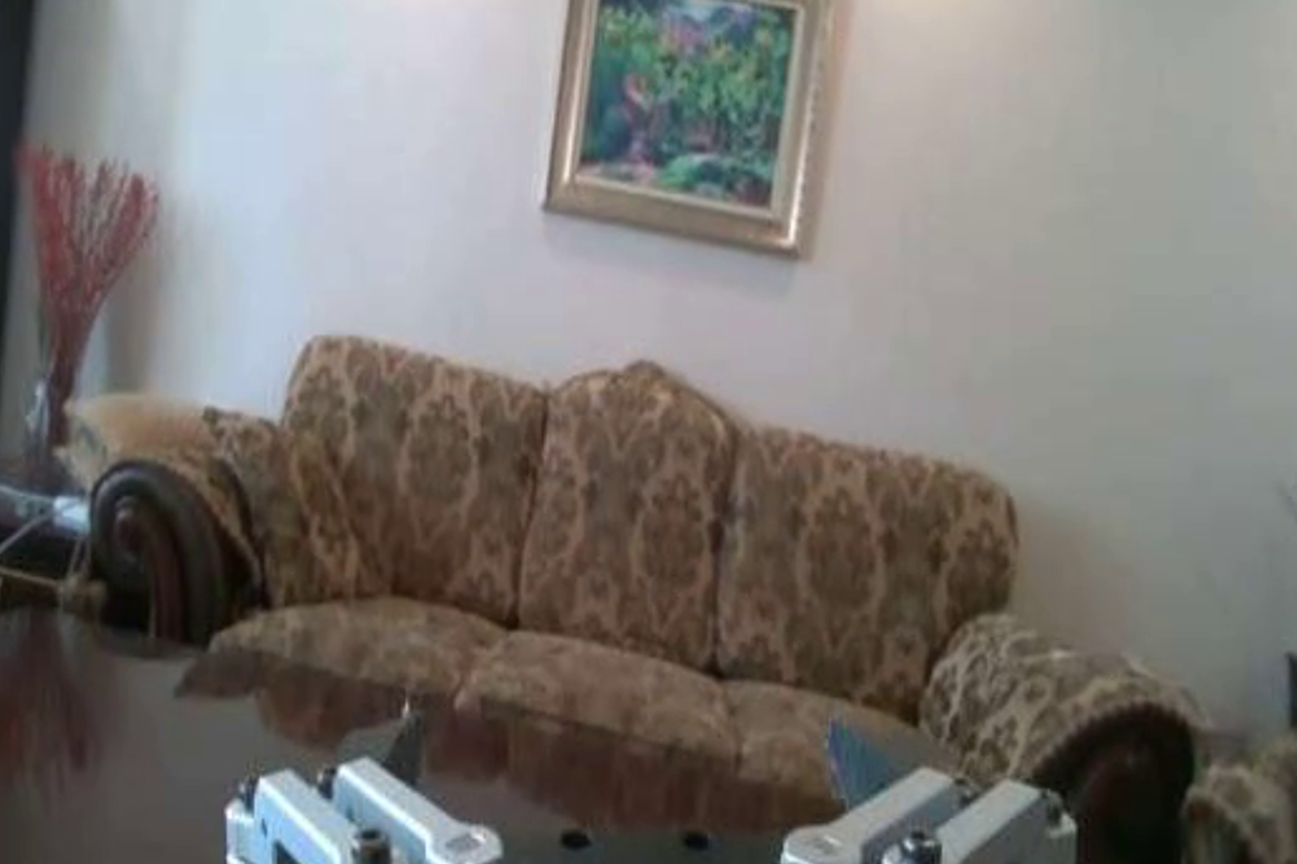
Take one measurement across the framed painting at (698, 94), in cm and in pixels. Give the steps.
Actual span ≈ 77.5 cm
Edges: (563, 78), (816, 108)
Span in the image = sqrt((816 - 563)^2 + (108 - 78)^2) = 255 px
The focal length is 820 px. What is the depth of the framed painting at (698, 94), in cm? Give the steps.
Depth = focal length * actual span / span in the image = 820 * 77.5 / 255 = 249.2 cm
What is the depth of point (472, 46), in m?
2.601
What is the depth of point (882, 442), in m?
2.466
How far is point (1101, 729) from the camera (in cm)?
150.0
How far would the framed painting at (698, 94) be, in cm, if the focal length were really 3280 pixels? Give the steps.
Depth = focal length * actual span / span in the image = 3280 * 77.5 / 255 = 996.9 cm
